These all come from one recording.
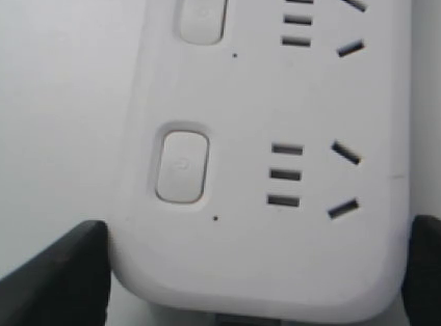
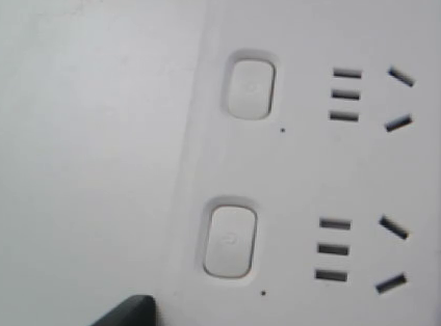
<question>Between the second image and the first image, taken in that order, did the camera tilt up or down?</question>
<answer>down</answer>
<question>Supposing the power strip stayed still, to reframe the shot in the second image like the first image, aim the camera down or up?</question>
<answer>down</answer>
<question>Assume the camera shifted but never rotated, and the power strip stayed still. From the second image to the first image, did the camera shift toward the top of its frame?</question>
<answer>no</answer>
